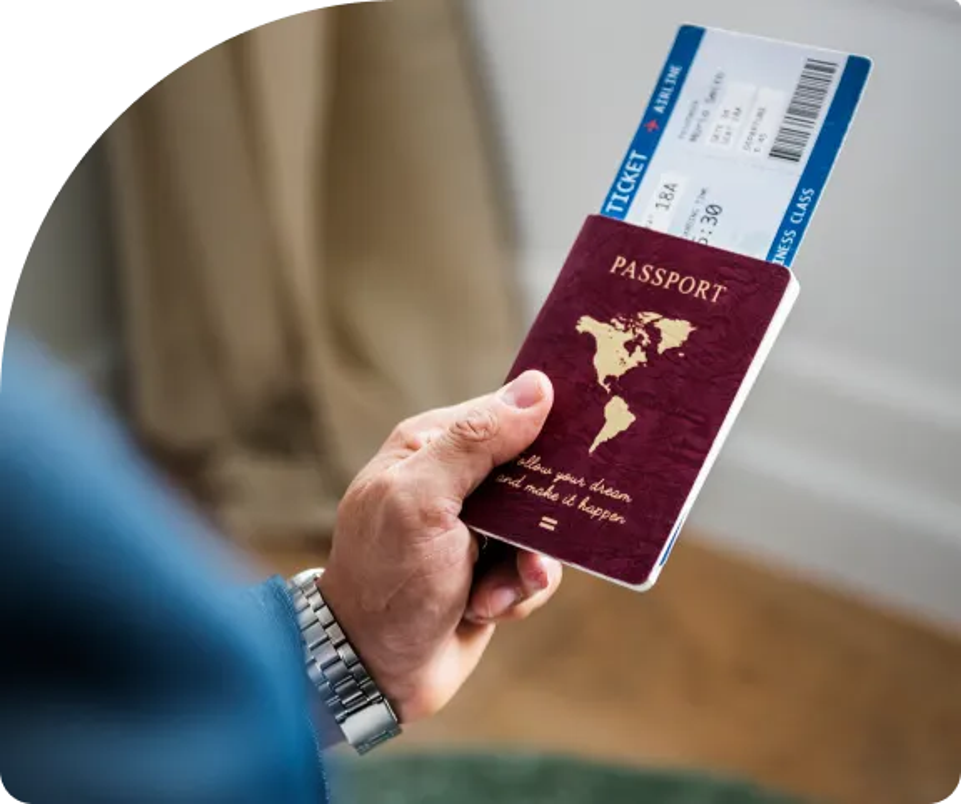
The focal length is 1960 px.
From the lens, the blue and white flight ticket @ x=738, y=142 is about 72cm away.
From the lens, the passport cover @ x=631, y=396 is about 68cm away.
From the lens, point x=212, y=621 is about 49cm away.
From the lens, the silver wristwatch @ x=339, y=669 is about 73cm away.
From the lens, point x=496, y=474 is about 69cm away.
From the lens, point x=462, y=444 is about 68cm away.
